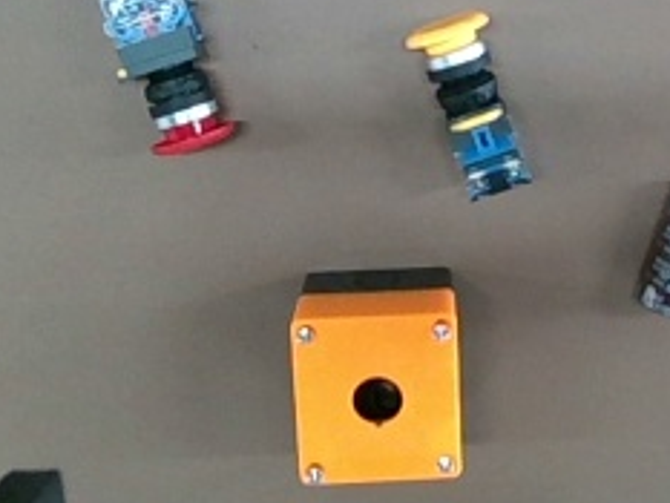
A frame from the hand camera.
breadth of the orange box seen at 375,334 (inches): 2.8
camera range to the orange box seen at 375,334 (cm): 48.2
